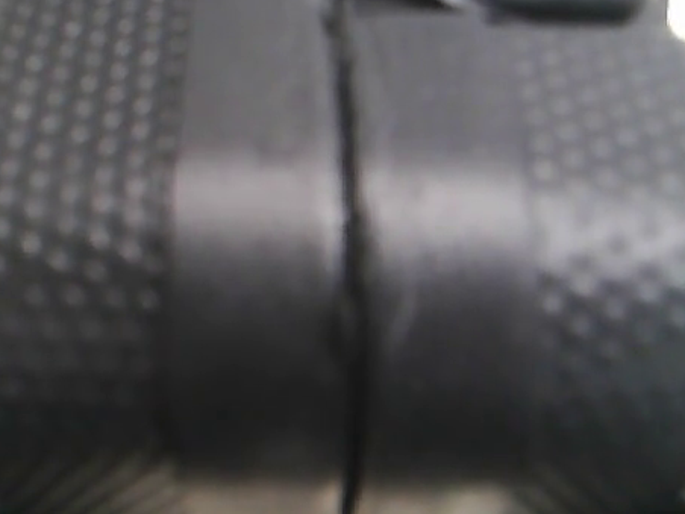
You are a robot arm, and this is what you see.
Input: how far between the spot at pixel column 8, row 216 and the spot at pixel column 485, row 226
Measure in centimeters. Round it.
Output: 3 cm
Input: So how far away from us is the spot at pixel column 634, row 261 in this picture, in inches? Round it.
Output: 2 in
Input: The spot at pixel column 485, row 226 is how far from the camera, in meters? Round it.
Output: 0.05 m
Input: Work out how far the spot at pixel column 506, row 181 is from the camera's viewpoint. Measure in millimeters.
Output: 46 mm
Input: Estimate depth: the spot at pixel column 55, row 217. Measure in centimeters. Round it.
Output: 4 cm
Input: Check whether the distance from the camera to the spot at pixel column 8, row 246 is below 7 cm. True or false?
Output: true
